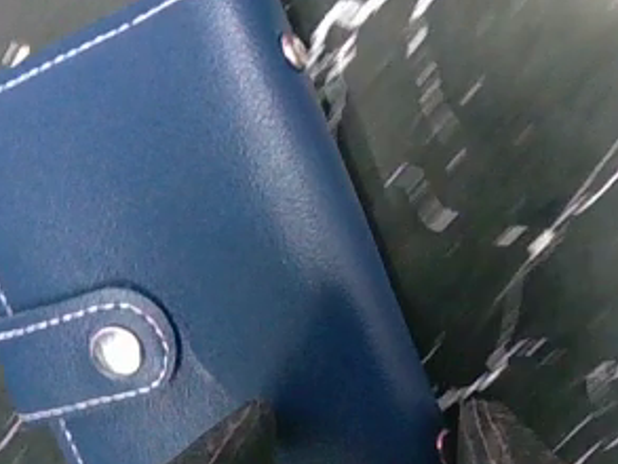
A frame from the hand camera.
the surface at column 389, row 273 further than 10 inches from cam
no
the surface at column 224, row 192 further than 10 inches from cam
no
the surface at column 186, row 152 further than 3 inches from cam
yes
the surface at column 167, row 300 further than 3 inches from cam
yes
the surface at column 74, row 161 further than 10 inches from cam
no
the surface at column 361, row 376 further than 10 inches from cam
no
